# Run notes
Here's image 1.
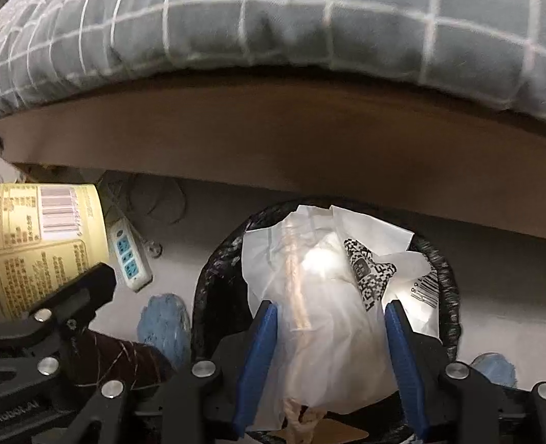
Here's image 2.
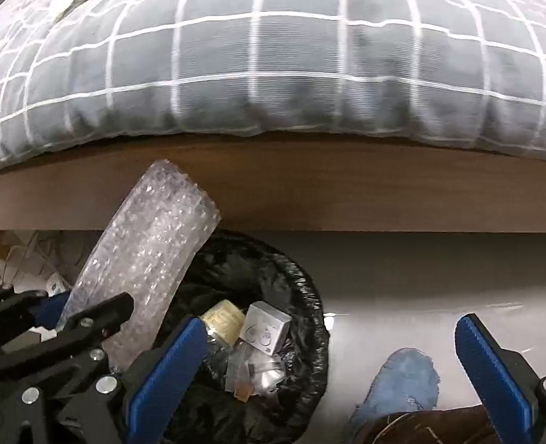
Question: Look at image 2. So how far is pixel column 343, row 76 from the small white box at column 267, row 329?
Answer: Approximately 437mm

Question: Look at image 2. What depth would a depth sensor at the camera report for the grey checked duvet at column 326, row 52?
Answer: Approximately 153mm

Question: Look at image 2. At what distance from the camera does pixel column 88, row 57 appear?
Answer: Approximately 168mm

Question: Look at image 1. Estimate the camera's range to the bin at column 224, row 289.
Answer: Approximately 347mm

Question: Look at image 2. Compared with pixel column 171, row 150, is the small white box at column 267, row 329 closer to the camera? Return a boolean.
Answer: False

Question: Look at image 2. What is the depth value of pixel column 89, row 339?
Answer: Approximately 122mm

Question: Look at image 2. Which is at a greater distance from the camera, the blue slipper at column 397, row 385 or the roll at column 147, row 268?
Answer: The blue slipper

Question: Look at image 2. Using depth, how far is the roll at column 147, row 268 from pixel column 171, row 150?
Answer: Approximately 99mm

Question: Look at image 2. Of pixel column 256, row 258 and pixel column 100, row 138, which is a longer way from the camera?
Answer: Pixel column 256, row 258

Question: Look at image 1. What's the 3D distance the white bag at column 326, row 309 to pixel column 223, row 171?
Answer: Approximately 275mm

